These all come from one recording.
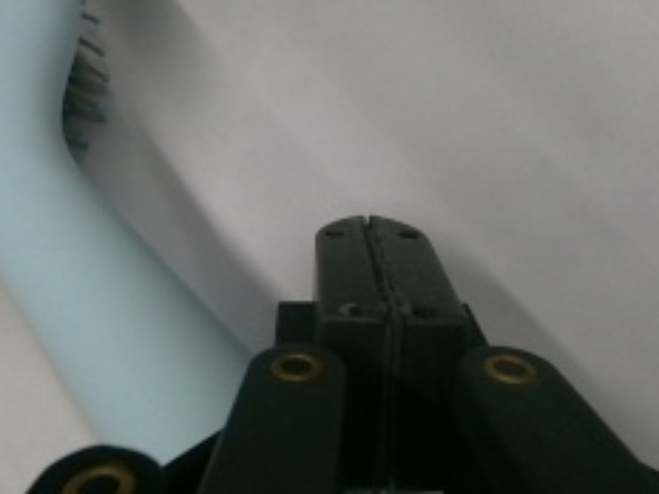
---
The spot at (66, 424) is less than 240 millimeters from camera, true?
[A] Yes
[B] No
A

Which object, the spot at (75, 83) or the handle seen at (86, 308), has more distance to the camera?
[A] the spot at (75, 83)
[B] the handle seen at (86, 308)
A

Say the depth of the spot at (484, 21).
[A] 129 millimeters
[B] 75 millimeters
A

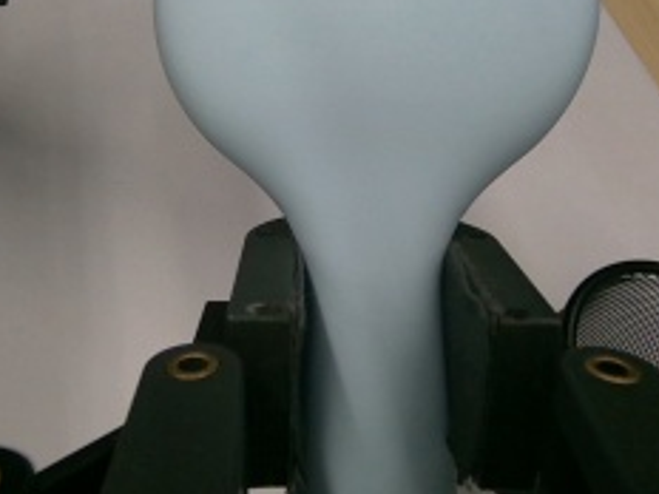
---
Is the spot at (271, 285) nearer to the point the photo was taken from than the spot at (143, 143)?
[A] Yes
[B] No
A

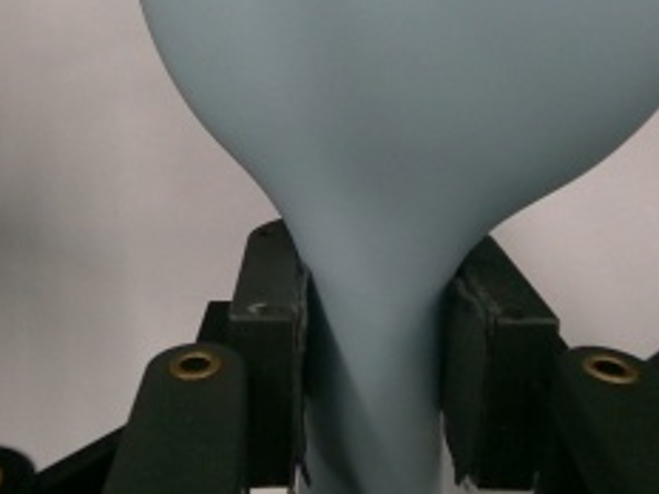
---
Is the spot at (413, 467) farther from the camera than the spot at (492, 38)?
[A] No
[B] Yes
B

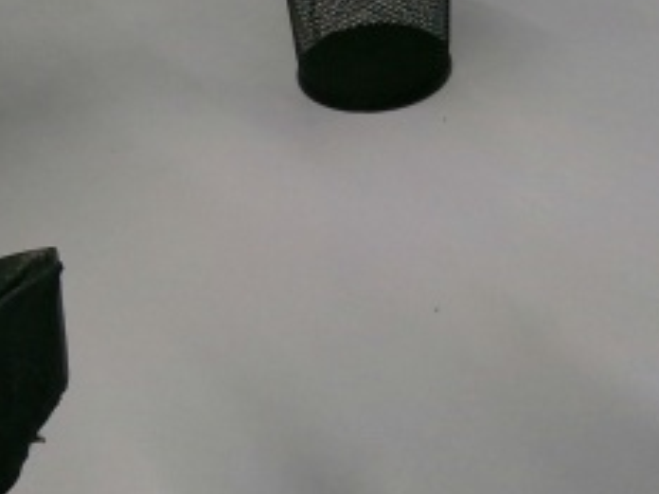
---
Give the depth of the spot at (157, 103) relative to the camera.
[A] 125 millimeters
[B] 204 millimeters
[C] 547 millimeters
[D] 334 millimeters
D

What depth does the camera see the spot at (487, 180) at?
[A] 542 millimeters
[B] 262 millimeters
B

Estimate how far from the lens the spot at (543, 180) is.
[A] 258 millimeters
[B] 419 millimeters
A

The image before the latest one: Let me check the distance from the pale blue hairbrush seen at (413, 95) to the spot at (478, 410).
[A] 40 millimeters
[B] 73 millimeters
A

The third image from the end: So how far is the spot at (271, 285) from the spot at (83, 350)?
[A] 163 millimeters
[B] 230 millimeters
B

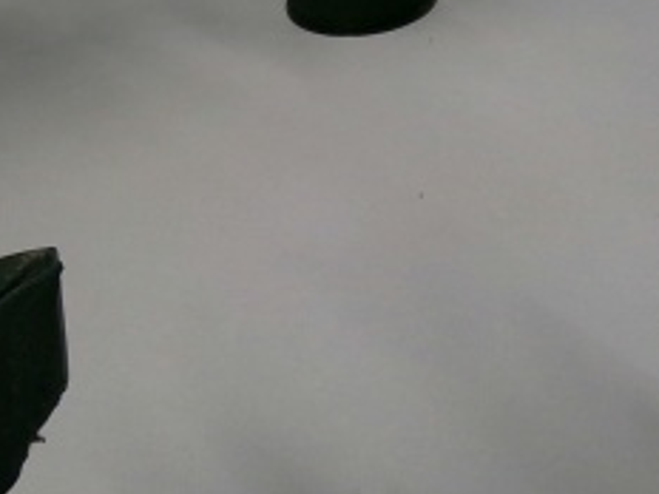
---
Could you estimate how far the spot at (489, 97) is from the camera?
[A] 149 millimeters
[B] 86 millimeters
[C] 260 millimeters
C

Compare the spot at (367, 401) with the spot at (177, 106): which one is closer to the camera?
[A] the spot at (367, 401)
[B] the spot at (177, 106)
A

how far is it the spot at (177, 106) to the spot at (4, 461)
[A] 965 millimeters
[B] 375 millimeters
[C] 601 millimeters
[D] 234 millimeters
D

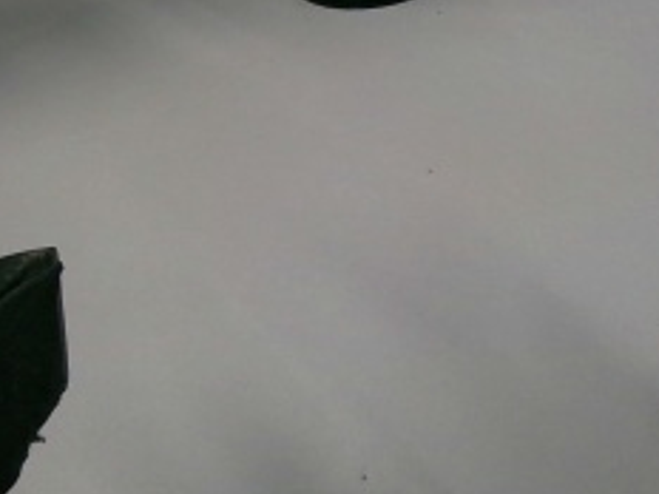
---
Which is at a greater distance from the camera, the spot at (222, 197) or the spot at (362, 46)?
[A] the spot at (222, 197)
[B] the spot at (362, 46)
B

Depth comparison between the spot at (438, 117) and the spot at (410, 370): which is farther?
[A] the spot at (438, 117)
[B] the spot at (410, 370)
A

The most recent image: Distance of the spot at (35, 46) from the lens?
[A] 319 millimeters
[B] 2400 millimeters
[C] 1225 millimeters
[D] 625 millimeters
A

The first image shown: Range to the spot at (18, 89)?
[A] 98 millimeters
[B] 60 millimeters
A

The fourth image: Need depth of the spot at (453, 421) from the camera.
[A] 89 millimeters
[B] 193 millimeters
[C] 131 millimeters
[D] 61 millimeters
B

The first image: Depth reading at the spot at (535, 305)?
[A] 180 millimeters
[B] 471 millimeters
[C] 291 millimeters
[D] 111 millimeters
D

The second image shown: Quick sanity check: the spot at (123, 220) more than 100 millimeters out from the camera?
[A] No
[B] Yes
B

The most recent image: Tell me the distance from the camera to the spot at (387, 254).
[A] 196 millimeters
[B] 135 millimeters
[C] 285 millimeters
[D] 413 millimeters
A

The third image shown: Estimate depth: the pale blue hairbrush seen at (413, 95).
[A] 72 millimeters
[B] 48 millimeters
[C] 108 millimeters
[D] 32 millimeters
A

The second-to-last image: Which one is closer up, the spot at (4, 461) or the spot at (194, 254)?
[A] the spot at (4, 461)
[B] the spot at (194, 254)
A

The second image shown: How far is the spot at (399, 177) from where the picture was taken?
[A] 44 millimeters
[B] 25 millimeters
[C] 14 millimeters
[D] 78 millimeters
D

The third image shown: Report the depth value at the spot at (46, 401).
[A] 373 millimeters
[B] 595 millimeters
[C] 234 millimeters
C

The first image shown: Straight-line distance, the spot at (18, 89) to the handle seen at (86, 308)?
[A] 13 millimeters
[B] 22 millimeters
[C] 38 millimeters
C

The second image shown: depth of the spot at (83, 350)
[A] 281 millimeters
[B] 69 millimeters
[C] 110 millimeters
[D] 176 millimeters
A

